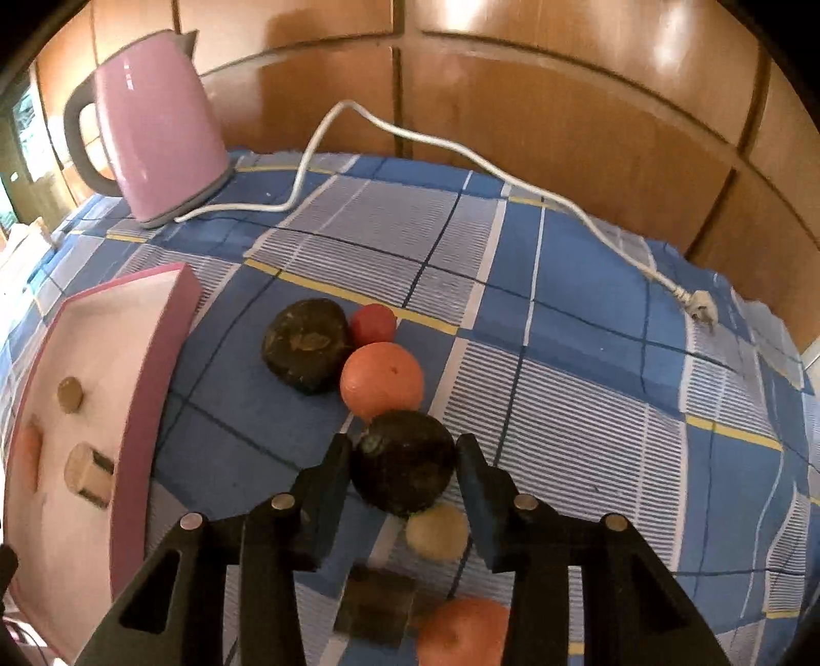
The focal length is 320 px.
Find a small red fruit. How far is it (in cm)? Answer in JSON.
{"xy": [373, 323], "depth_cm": 16.6}
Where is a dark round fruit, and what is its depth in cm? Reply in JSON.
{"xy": [405, 472], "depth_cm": 11.1}
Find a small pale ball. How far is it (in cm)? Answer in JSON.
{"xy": [438, 531], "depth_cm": 11.2}
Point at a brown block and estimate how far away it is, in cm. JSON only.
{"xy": [377, 605], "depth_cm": 8.5}
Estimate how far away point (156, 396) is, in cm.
14.2
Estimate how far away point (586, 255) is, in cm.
21.1
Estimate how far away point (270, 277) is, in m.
0.209
